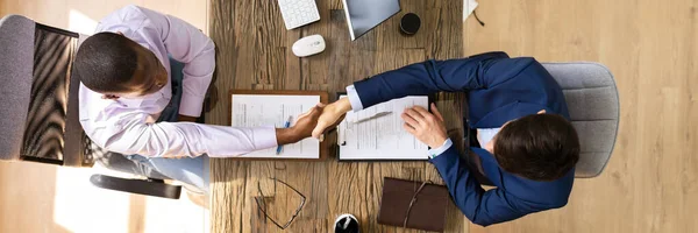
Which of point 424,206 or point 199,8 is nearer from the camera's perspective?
point 424,206

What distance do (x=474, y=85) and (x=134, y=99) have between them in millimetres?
968

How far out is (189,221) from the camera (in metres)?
2.36

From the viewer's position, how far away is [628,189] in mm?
2412

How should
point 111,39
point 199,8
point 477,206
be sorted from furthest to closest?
point 199,8
point 477,206
point 111,39

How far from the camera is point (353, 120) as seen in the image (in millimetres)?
1521

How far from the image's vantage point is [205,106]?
60.0 inches

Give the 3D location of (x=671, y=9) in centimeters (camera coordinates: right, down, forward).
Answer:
(160, -53, 247)

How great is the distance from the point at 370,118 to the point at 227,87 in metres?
0.45

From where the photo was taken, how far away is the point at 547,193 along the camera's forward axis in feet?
4.48

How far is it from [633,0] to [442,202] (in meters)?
1.70

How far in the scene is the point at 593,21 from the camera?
2.45 meters

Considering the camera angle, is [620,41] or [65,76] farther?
[620,41]

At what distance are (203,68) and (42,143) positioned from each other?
0.54 meters

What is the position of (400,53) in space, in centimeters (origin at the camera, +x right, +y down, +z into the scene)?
(16, -20, 158)

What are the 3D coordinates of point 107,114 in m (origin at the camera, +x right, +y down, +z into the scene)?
(-0.68, 0.00, 1.39)

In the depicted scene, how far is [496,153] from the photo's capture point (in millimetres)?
1261

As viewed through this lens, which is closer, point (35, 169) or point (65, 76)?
point (65, 76)

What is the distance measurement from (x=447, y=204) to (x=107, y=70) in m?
1.01

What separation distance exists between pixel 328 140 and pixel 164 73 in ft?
1.67

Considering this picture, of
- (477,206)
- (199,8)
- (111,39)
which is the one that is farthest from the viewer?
(199,8)

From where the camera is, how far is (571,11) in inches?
96.5

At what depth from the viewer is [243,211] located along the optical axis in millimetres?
1506
